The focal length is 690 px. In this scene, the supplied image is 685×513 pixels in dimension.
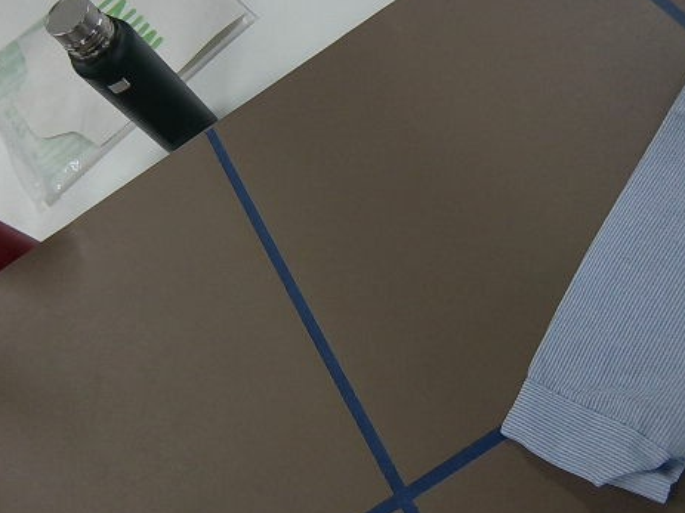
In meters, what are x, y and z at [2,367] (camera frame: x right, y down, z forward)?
(-0.321, 0.104, 0.669)

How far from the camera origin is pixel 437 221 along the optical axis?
22.40 inches

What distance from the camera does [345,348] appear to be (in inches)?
21.92

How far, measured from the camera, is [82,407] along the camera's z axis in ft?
2.041

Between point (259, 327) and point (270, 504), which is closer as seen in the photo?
point (270, 504)

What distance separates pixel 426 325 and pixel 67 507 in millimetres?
337

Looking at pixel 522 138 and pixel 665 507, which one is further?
pixel 522 138

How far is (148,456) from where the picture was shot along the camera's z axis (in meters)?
0.582

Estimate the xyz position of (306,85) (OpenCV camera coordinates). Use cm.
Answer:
(-3.5, -16.8, 66.9)

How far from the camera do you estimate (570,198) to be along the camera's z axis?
536 mm

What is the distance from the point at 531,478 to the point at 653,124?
0.949 ft

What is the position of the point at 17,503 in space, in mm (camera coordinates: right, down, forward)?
(-278, 211, 609)

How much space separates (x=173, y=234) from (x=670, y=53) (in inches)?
18.37

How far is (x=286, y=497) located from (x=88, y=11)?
46.6cm

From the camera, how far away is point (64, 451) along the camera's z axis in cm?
61.2

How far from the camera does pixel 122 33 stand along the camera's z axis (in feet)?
2.183

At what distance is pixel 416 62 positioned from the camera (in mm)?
634

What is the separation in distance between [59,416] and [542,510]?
1.371ft

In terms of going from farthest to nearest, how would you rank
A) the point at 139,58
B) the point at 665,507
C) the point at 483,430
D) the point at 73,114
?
the point at 73,114 > the point at 139,58 > the point at 483,430 > the point at 665,507

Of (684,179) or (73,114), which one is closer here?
(684,179)

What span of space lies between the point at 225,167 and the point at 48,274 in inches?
8.11

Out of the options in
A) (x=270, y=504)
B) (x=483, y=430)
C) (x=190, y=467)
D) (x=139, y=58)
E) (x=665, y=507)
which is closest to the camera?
(x=665, y=507)

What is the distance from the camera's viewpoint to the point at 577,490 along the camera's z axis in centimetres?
46.2
